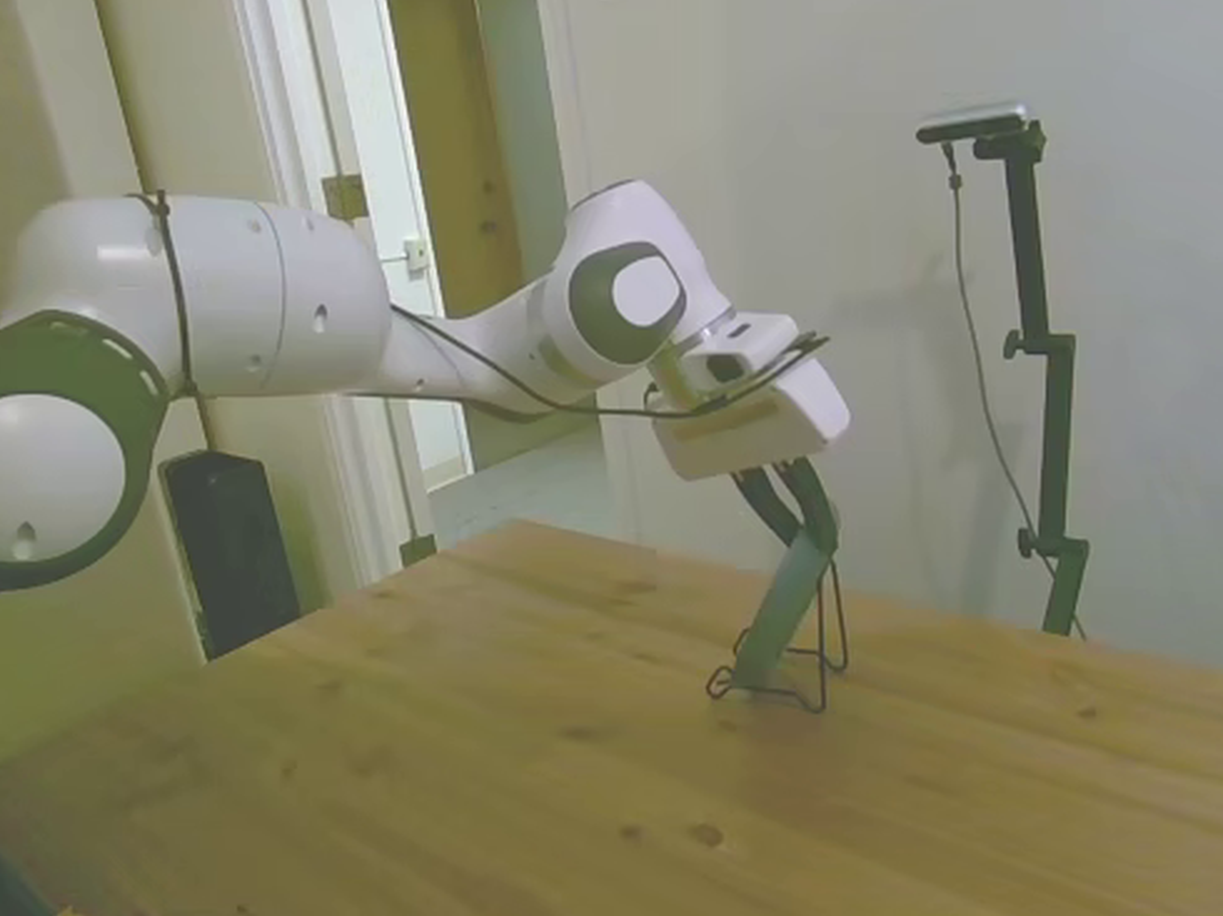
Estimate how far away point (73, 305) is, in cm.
45.6
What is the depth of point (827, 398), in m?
0.745
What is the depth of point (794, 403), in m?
0.733
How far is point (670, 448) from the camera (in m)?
0.881
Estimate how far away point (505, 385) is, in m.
0.750
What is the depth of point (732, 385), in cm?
76.1
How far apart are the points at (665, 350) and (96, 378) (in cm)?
43.2
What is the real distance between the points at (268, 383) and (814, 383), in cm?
39.1
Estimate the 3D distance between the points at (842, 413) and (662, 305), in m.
0.162
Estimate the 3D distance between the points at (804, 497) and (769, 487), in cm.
5.2
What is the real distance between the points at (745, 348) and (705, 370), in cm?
4.3
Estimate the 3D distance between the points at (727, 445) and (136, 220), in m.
0.482
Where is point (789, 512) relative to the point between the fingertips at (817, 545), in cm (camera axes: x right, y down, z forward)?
-2.2, -2.7, 1.3
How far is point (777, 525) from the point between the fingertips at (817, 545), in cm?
3.8
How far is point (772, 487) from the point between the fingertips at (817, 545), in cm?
6.2
